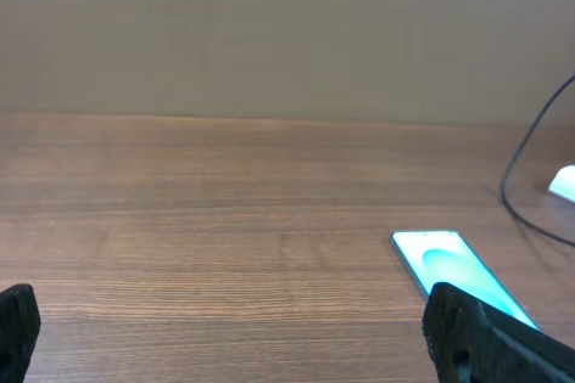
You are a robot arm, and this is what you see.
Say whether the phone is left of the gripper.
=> Nope
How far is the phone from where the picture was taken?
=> 0.360m
